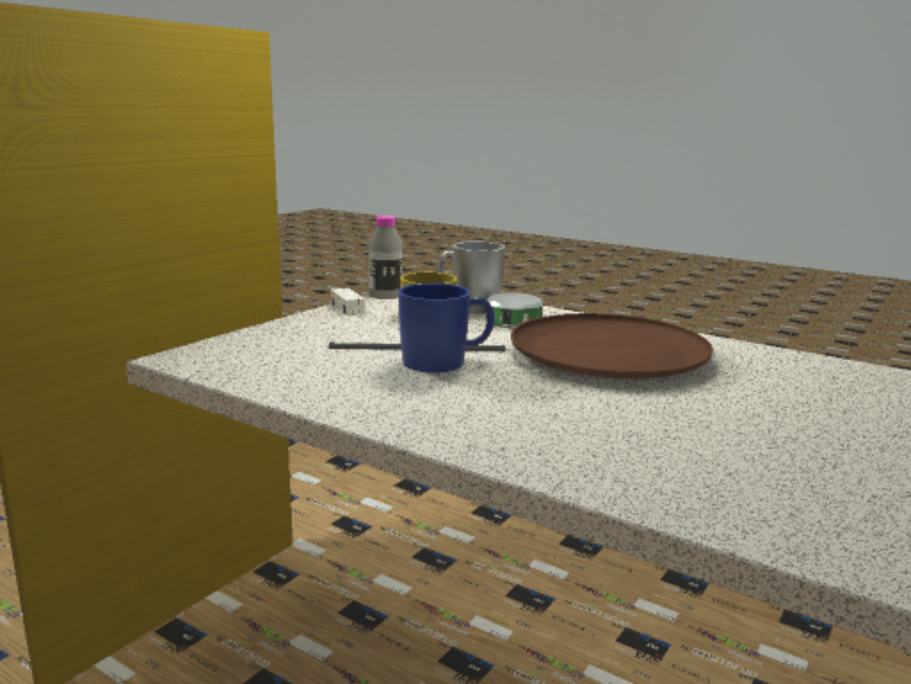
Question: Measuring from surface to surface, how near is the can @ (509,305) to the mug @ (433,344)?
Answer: 136 millimeters

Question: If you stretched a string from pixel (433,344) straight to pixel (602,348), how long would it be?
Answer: 248 millimeters

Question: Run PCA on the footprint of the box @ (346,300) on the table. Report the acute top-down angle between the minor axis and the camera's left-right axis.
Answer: 27 degrees

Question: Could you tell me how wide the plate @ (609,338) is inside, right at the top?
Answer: 253 millimeters

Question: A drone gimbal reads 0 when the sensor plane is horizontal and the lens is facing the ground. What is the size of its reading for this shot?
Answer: 73 degrees

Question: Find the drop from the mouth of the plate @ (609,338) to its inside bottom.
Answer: 17 millimeters

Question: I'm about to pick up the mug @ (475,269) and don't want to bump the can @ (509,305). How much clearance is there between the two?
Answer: 10 millimeters

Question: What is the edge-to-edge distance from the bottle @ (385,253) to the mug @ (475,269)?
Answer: 71 millimeters

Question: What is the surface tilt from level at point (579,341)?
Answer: 0 degrees

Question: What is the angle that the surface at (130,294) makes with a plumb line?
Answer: 0 degrees

